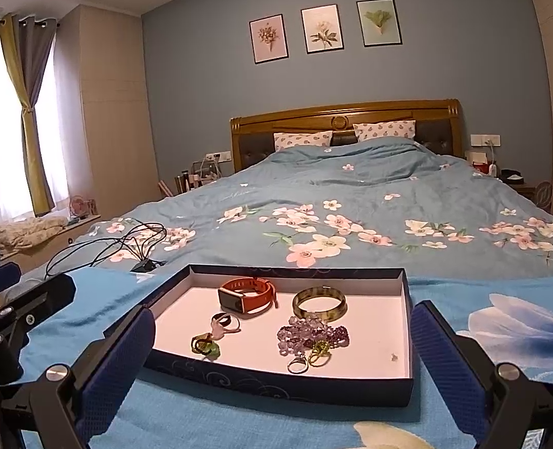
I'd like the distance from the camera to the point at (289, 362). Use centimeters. Roughly 27.0 cm from the viewpoint.
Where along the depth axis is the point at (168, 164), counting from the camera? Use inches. 115.9 in or so.
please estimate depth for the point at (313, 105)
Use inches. It's roughly 91.3 in from the lens.
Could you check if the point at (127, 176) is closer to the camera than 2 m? Nope
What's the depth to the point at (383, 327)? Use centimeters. The depth is 29.9 cm.
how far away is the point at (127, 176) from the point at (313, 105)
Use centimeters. roughly 175.1 cm
